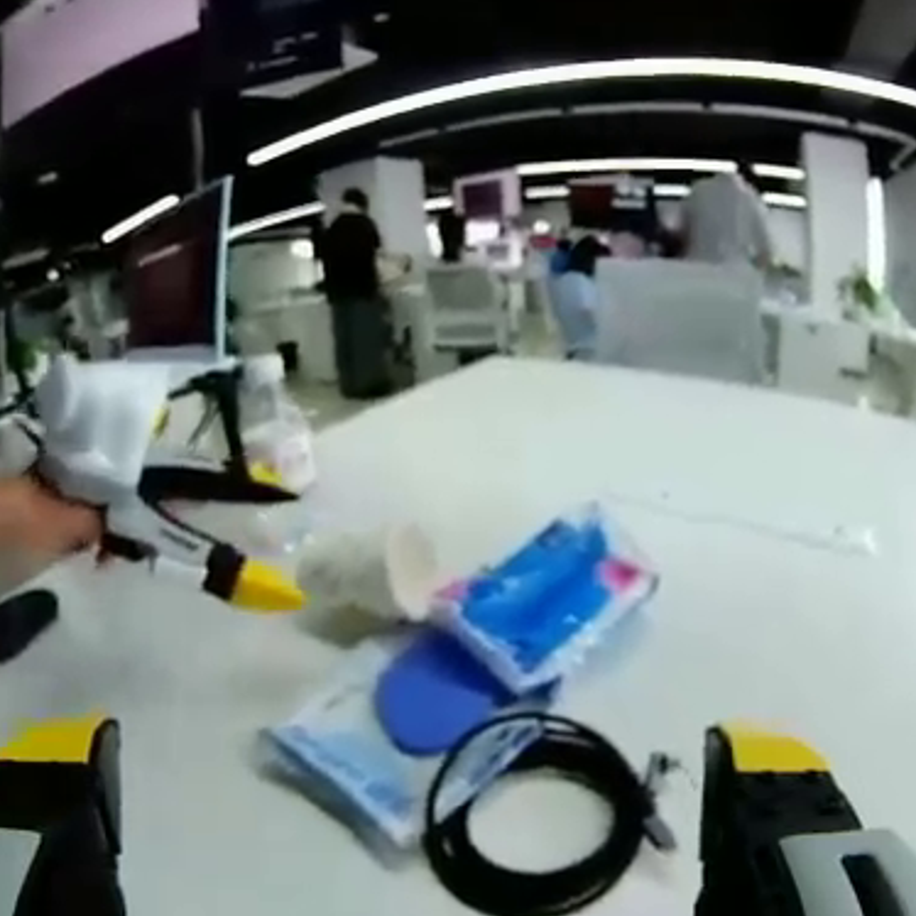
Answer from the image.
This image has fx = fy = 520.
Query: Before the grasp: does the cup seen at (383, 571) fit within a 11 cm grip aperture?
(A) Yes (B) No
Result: (A) Yes
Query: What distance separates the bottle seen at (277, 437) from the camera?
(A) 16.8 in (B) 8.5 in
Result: (A) 16.8 in
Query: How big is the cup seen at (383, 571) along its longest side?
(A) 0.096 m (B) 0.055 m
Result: (A) 0.096 m
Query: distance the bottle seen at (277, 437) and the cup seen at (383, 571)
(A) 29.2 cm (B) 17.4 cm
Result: (B) 17.4 cm
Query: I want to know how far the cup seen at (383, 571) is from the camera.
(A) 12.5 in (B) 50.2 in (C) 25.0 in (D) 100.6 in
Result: (A) 12.5 in
